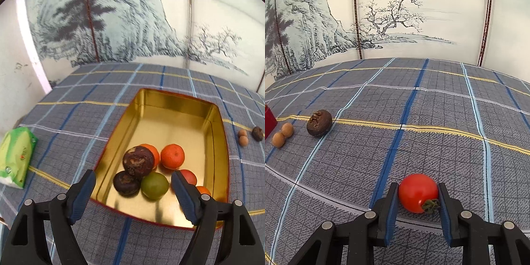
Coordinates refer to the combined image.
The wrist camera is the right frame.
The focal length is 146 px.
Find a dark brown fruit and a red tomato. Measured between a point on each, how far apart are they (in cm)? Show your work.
Dark brown fruit: at (319, 123), depth ≈ 16.0 cm
Red tomato: at (417, 196), depth ≈ 9.8 cm
Offset across the image ≈ 14.7 cm
Depth offset = 16.0 − 9.8 = 6.2 cm
Distance = √(offset across the image² + depth offset²) = √(14.7² + 6.2²) = 16.0 cm
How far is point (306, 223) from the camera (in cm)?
9.8
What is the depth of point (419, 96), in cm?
22.9
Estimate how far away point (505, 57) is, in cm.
39.1
